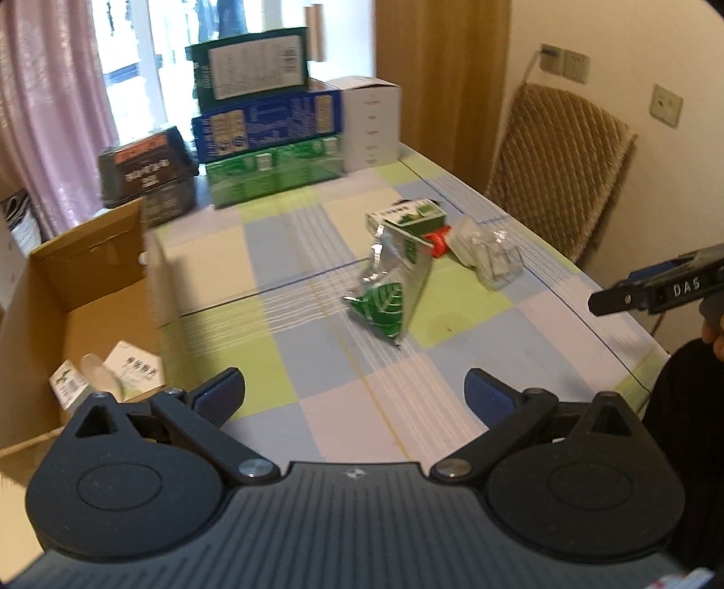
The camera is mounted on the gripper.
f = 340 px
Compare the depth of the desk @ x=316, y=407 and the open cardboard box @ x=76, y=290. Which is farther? open cardboard box
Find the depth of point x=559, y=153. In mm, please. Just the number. 773
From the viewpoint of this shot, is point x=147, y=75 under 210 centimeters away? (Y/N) Y.
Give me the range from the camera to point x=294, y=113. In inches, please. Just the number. 21.2
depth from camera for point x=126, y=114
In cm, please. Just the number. 122.3
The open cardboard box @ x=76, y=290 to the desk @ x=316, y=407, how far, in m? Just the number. 0.415
